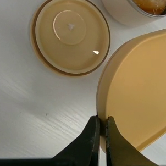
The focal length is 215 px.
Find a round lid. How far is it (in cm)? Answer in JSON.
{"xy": [69, 34], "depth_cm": 29.5}
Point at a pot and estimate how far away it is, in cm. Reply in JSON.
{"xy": [111, 1], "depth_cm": 30.2}
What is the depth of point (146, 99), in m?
0.175
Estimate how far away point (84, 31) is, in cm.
30.5
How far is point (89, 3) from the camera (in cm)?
30.1
